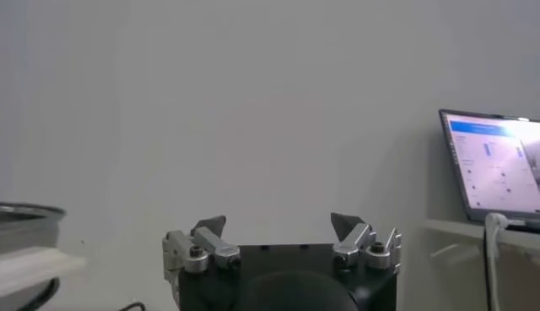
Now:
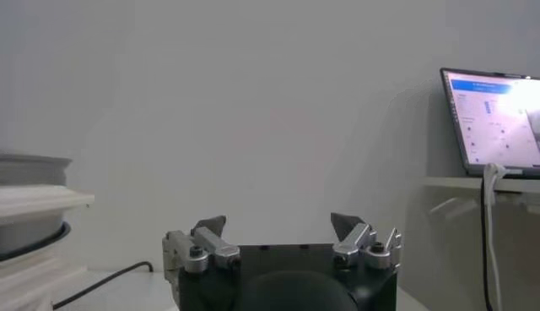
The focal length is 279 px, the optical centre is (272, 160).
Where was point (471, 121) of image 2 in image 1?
[471, 163]
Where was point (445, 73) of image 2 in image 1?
[444, 114]
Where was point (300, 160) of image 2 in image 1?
[299, 199]
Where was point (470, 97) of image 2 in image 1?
[469, 139]
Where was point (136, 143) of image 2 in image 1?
[135, 179]
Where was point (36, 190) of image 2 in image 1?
[24, 260]
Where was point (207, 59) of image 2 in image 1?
[209, 97]
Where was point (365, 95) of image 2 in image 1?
[365, 134]
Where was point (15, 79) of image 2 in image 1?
[20, 114]
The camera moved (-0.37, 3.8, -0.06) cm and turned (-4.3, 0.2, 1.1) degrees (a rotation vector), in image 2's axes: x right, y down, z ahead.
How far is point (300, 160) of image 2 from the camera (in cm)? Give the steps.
Match in image 1: (299, 199)
Lens distortion: small
Corrected for the turn = (299, 199) rotated by (4.3, -0.2, -1.1) degrees = (298, 177)
Parallax in y = 177 - 160 = 17 px
Pixels from centre = 177 - 160 = 17 px
Depth = (focal length · move down - pixels from centre · move ahead) / parallax = (279 · 3.8 - 17 · (-0.06)) / 17 = (1060.2 - (-1.02)) / 17 = 1061.22 / 17 = 62.4 cm
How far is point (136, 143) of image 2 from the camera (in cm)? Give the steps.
Match in image 1: (135, 179)
Lens distortion: small
Corrected for the turn = (135, 179) rotated by (4.3, -0.2, -1.1) degrees = (134, 161)
Parallax in y = 161 - 143 = 18 px
Pixels from centre = 161 - 160 = 1 px
Depth = (focal length · move down - pixels from centre · move ahead) / parallax = (279 · 3.8 - 1 · (-0.06)) / 18 = (1060.2 - (-0.06)) / 18 = 1060.26 / 18 = 58.9 cm
